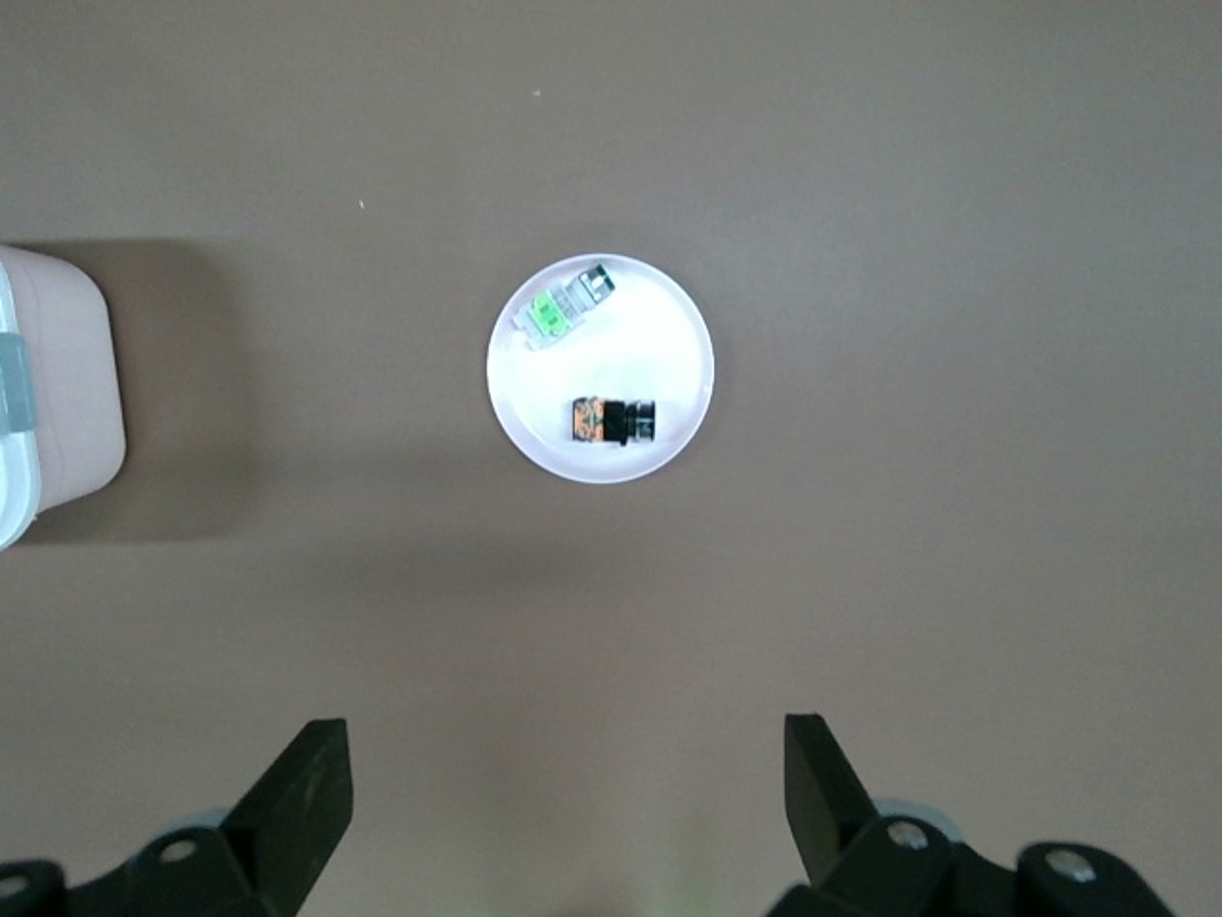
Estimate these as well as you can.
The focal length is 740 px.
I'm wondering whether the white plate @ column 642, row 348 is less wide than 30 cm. Yes
